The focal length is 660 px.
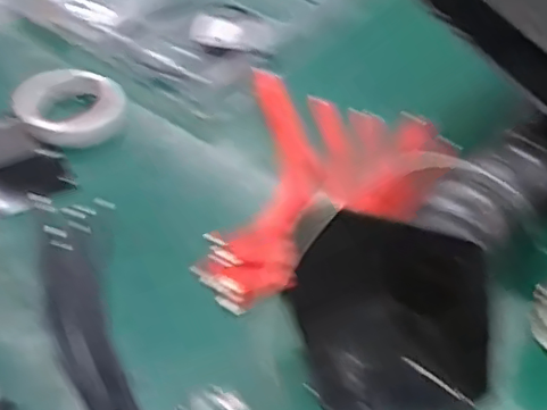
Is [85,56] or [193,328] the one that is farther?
[85,56]

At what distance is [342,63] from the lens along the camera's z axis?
735mm

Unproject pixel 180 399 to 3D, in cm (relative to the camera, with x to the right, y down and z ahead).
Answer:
(-6.4, 13.4, 44.7)

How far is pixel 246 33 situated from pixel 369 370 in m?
0.43

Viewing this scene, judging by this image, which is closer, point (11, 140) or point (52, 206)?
point (52, 206)

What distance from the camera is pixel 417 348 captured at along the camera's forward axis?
0.46m

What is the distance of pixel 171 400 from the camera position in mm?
447

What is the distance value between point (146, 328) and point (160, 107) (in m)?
0.26

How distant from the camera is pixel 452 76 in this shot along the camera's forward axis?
0.80 m

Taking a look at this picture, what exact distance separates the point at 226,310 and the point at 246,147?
202 mm

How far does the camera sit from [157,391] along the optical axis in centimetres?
45.3

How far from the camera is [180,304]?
510mm

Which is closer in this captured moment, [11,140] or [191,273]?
[191,273]

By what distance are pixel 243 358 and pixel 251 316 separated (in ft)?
0.12

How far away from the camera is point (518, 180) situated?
0.52 metres

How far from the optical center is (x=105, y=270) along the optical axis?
0.53 meters

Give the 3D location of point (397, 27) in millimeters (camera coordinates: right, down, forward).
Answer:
(129, -185, 713)

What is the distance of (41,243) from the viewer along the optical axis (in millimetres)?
538

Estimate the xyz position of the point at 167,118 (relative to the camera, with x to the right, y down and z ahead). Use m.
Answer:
(-0.106, -0.086, 0.662)

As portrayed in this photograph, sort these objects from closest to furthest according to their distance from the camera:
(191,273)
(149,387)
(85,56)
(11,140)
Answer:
(149,387) < (191,273) < (11,140) < (85,56)

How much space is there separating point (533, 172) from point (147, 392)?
331mm

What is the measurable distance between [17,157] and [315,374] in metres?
0.36

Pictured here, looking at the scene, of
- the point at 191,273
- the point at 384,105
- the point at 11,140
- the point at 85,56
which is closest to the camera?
the point at 191,273
